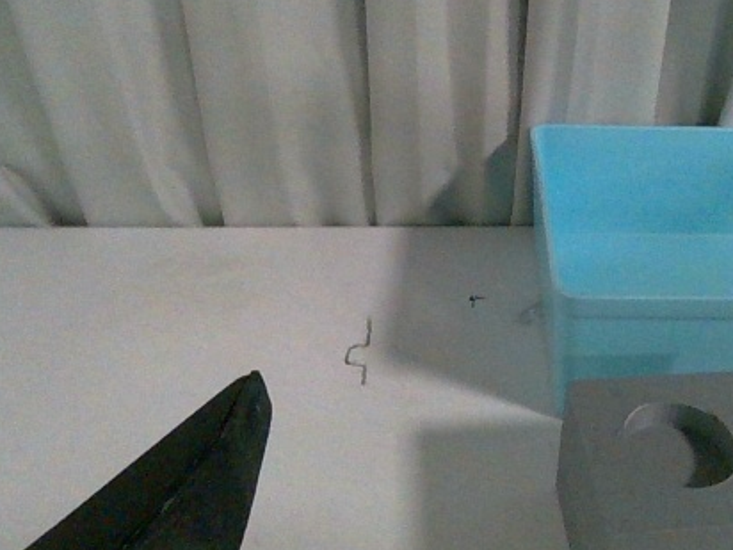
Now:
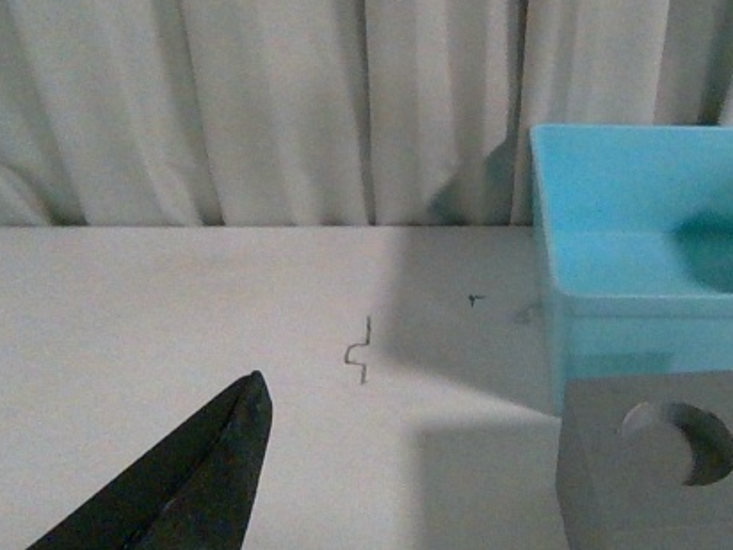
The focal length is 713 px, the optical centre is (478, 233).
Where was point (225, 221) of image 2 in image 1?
[224, 222]
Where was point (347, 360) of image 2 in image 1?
[348, 361]
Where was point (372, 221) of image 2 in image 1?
[373, 222]
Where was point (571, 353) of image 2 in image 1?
[572, 354]
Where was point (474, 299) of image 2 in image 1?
[474, 300]
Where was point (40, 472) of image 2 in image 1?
[39, 473]
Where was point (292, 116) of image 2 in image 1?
[292, 116]
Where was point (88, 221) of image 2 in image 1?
[87, 221]
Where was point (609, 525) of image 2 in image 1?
[610, 527]
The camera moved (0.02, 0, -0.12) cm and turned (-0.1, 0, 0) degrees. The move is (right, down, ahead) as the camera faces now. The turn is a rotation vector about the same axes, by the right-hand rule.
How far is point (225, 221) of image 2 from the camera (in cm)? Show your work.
In image 1: (224, 222)
Lens distortion: small
Without the rotation = (224, 222) rotated by (0.1, 0, 0) degrees = (224, 221)
Parallax in x = 224 - 225 = -1 px, too small to triangulate
Estimated depth ≈ 62.2 cm
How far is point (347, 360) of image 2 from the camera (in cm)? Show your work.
In image 1: (348, 361)
Lens distortion: small
Without the rotation = (348, 361) rotated by (0.1, 0, 0) degrees = (348, 360)
Parallax in x = 348 - 347 = 1 px, too small to triangulate
Estimated depth ≈ 48.7 cm
